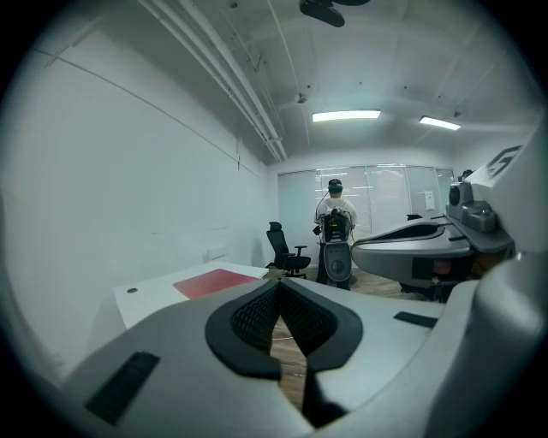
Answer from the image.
Query: Judging by depth only, is pixel (309, 238) nearer to the viewer than pixel (188, 203)?
Result: nope
Query: How far does pixel (353, 152) lie from the point of view of this shot in meters? Tell me briefly.
Result: It's about 2.62 m away.
Query: Distance of pixel (255, 167) from the lens in meters? Tell me briefly.
Result: Approximately 2.53 m.
Query: Check whether the distance from the camera to pixel (203, 251) exceeds 2 m.
Result: nope
